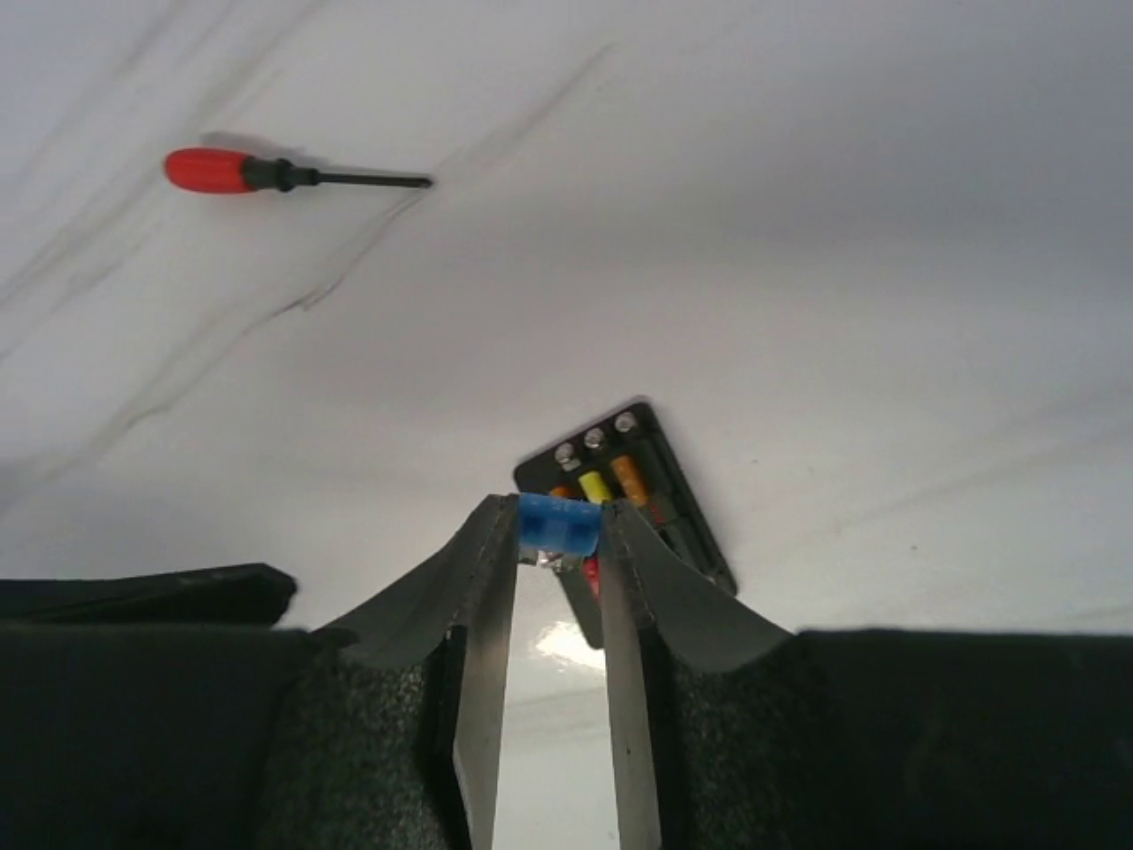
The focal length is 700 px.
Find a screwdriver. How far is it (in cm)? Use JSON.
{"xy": [199, 169], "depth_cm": 35.7}
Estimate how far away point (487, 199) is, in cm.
30.3
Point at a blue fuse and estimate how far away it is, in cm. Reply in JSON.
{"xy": [563, 526], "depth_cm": 15.2}
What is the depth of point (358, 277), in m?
0.341
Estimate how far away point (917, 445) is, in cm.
23.6
